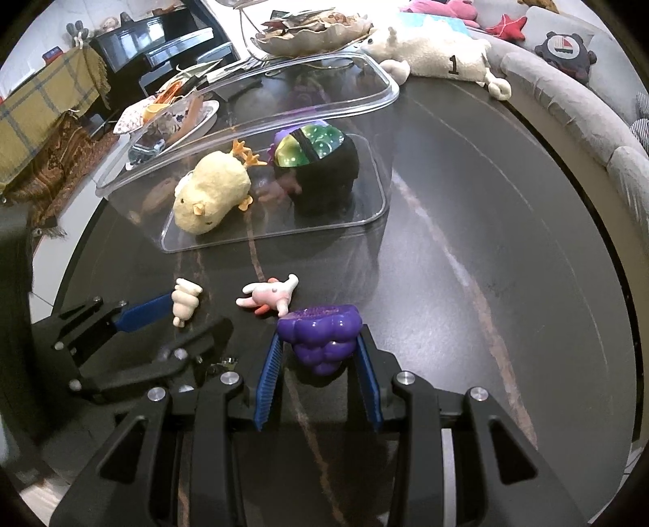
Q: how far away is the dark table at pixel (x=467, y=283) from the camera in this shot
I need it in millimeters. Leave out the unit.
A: 142
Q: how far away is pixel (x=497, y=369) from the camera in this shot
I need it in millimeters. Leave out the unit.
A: 110
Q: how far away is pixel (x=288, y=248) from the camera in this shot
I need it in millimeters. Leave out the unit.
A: 184
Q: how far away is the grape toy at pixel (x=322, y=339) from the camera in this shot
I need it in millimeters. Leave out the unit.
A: 100
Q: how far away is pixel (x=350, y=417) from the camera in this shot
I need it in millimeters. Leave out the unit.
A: 118
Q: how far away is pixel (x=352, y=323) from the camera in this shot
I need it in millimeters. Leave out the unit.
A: 102
